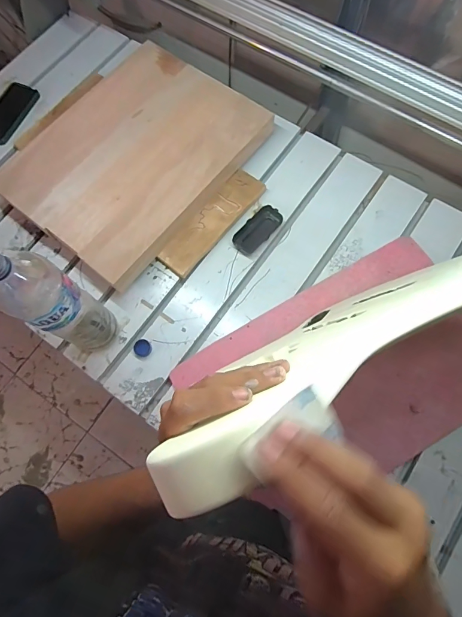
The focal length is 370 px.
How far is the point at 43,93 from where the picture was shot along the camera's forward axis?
34.79 inches

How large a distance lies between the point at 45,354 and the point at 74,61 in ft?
3.44

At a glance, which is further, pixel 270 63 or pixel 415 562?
pixel 270 63

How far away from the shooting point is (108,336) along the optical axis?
672 mm

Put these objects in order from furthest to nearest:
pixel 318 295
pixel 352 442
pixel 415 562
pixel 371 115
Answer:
pixel 371 115
pixel 318 295
pixel 352 442
pixel 415 562

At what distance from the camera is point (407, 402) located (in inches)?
24.91

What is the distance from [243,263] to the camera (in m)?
0.74

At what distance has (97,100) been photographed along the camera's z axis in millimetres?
800

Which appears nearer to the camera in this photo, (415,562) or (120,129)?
(415,562)

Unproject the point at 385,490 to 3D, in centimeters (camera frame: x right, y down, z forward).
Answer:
(8.2, 9.7, 19.7)

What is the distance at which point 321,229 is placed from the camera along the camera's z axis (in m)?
0.76

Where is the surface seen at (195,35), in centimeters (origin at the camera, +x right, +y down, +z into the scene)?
(-9.5, -74.4, 100.9)

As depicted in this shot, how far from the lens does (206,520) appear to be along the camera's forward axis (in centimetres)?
50.7

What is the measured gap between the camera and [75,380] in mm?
1456

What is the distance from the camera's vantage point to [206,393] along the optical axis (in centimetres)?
23.9

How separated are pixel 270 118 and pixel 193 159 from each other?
0.18 metres

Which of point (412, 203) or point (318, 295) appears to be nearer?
point (318, 295)

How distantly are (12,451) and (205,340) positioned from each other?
1150mm

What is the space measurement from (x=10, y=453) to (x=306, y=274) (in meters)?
1.33

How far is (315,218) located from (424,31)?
1.845 feet

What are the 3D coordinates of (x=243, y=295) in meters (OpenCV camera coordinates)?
(0.024, -0.026, 0.723)

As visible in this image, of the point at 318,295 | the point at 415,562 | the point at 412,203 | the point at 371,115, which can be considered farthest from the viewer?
the point at 371,115

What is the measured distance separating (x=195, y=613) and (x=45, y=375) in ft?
4.50
